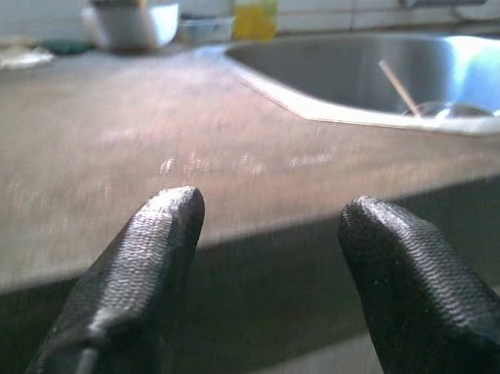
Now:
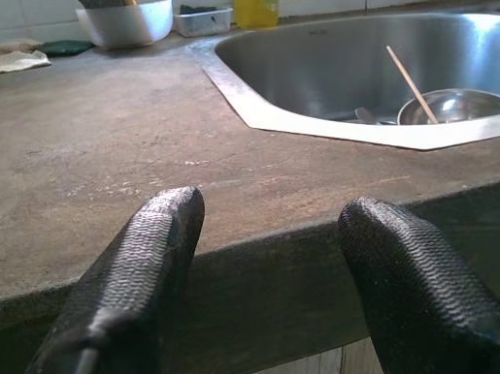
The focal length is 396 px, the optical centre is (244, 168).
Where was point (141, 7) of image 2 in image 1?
[150, 10]
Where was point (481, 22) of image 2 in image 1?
[459, 45]
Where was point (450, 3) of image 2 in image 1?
[425, 28]
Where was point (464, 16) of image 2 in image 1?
[445, 39]
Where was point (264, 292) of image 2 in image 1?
hidden
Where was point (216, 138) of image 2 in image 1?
[283, 122]
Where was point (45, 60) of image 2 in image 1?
[50, 57]
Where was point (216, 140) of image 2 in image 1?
[284, 124]
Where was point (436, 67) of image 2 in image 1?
[419, 84]
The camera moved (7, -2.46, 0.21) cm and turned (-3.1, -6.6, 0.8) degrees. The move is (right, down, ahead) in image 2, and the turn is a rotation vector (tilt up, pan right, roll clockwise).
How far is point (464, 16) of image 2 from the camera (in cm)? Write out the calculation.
Same point in image 1: (445, 39)
Lens distortion: small
With the camera's turn undone = (445, 39) rotated by (3.1, 6.6, -0.8) degrees = (509, 1)
Parallax in x = 509 - 464 = 45 px
Pixels from centre = 509 - 244 = 265 px
Depth = (focal length × move right - pixels from centre × move ahead) / parallax = (396 × 7 - 265 × 0.21) / 45 = (2772 - 55.65) / 45 = 2716.35 / 45 = 60.4 cm
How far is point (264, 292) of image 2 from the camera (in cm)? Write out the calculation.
Same point in image 1: hidden, so can't triangulate
Depth by eye ≈ 16.1 cm
